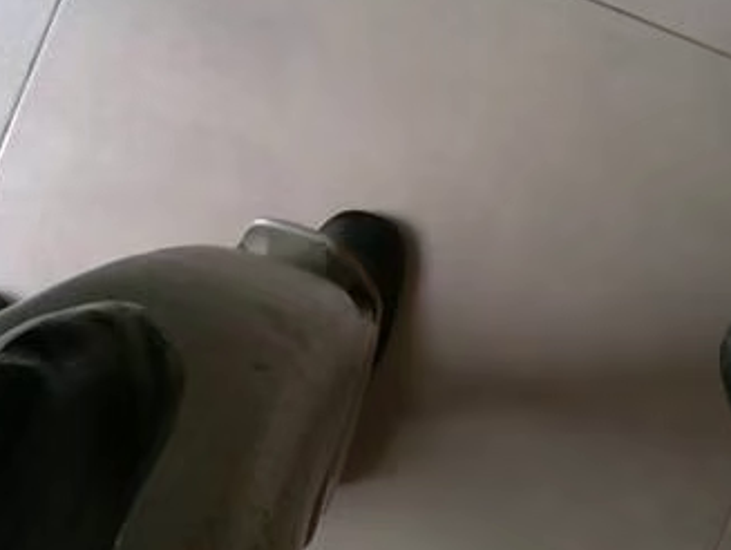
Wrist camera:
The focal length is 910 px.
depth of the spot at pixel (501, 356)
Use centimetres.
64 centimeters.

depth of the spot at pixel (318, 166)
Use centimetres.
64 centimeters.

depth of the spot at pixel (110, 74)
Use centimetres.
65 centimeters.

